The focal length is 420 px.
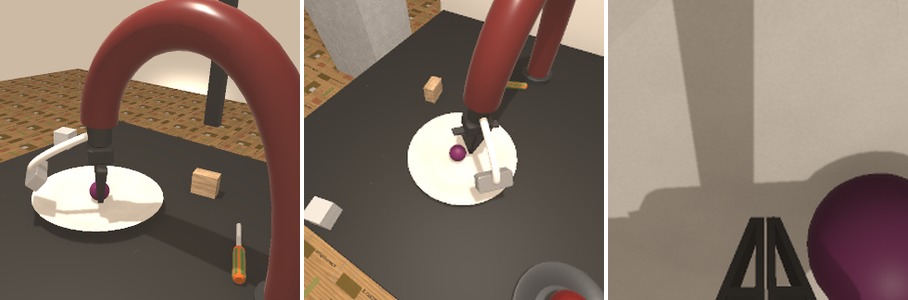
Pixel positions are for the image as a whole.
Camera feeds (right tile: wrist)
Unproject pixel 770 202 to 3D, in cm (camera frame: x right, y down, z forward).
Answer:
(0.4, 1.6, 13.0)

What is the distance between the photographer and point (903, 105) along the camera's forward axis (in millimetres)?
102

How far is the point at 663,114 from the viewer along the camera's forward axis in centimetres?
9.9

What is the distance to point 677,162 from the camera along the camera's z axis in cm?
11.3

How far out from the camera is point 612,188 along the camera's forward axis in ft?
0.392

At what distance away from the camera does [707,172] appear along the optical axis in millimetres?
117

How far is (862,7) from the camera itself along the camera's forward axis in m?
0.081

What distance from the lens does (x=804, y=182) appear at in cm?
12.3

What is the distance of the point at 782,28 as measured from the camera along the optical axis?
84mm

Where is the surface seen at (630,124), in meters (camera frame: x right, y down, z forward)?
(-0.031, -0.006, 0.101)

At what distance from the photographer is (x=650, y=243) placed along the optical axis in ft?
0.472
